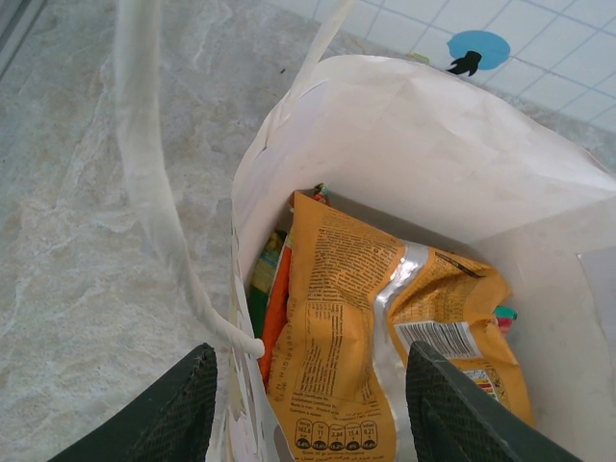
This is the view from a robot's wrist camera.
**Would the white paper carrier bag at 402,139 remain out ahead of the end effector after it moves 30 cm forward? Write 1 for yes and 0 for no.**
0

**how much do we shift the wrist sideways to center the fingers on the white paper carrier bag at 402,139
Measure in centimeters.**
Right: 4.6 cm.

